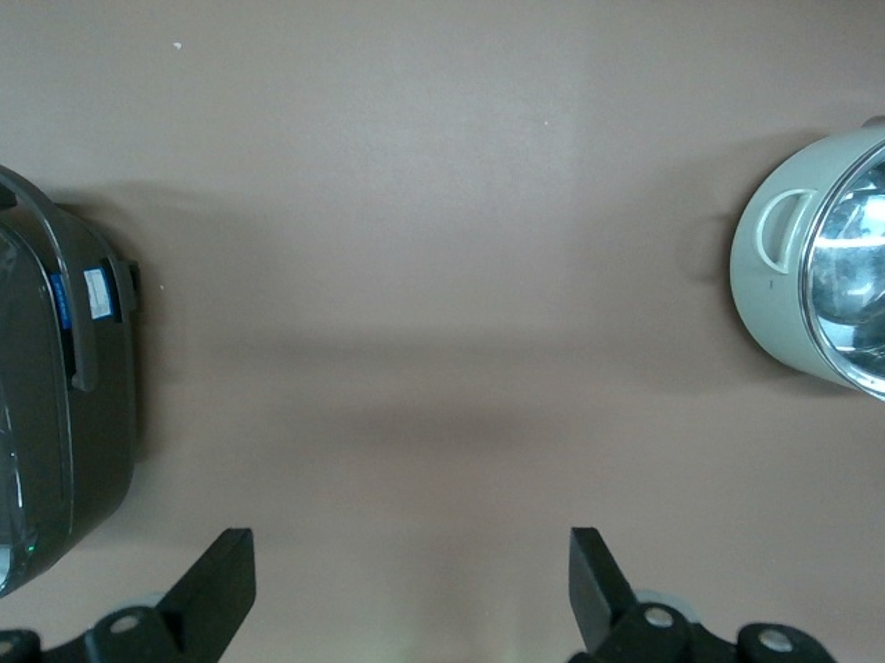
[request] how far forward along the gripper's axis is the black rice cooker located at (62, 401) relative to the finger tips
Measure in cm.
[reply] The black rice cooker located at (62, 401): 29.1 centimetres.
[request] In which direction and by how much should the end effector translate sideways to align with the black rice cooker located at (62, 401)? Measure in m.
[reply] Something like 0.320 metres left.
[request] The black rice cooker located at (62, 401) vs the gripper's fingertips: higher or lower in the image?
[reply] In the image, the black rice cooker located at (62, 401) appears higher than the gripper's fingertips.
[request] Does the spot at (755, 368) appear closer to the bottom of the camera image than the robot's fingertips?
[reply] No.
